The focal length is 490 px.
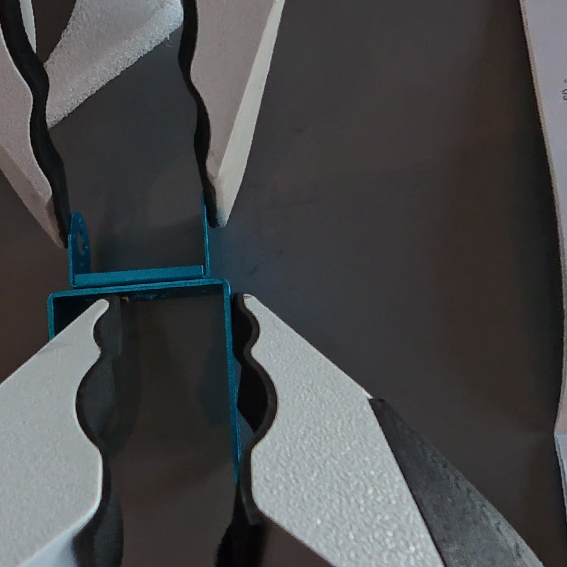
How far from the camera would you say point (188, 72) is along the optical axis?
0.123 meters

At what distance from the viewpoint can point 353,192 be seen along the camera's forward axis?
0.572 feet

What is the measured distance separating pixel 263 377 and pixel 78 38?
13.7cm

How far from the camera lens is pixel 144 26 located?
6.56 inches

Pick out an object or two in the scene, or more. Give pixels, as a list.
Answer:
- big bracket (234, 362)

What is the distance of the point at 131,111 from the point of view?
173 millimetres

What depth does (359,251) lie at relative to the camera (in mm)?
171

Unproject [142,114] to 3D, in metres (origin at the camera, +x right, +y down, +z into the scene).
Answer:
(-0.052, -0.059, 0.173)

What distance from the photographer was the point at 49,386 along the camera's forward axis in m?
0.088

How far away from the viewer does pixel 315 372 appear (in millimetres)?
103

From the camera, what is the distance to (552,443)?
0.166 m

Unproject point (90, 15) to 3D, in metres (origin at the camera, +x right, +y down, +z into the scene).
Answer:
(-0.066, -0.089, 0.165)
